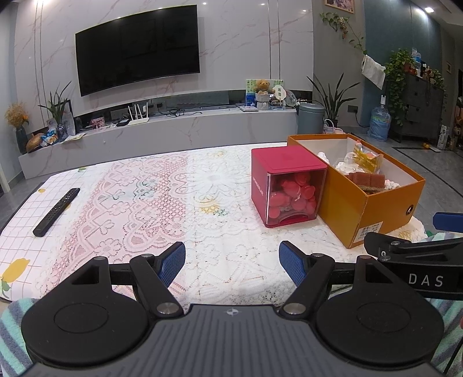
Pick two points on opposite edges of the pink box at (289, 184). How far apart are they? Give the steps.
Physical span ≈ 15.8 cm
Endpoints: (289, 146), (289, 224)
Span in pixels = 224 - 146 = 78 px
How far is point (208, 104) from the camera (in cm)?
195.7
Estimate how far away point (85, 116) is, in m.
1.739
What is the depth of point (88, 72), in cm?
141.7
